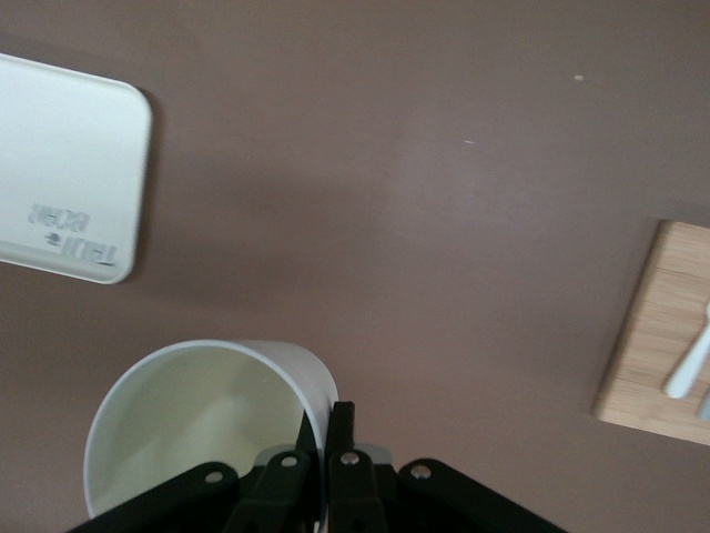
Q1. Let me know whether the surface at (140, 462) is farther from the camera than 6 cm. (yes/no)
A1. Yes

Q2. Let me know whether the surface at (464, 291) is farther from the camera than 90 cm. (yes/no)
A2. No

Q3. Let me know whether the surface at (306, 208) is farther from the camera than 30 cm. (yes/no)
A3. Yes

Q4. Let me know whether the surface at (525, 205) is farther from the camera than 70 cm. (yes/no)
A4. No

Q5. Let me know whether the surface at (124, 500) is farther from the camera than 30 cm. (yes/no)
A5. No

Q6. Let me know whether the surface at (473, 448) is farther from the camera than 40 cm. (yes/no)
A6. Yes

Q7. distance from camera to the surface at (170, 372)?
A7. 17.6 cm

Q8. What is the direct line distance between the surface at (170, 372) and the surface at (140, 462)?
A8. 3.4 cm

